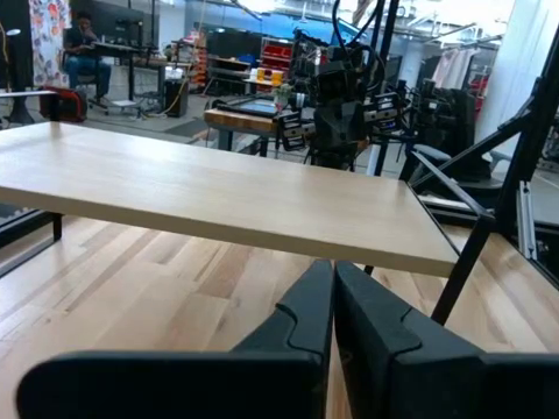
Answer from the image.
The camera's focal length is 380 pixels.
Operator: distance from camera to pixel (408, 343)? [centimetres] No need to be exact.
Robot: 6cm.
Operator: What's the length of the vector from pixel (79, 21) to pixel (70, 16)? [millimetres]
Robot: 150mm.
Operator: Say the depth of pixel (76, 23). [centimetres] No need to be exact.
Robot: 440cm.
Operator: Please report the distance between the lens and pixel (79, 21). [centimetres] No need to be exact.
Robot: 438cm.
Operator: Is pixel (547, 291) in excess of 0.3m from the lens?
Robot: Yep.
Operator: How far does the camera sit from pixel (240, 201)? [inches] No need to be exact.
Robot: 11in.
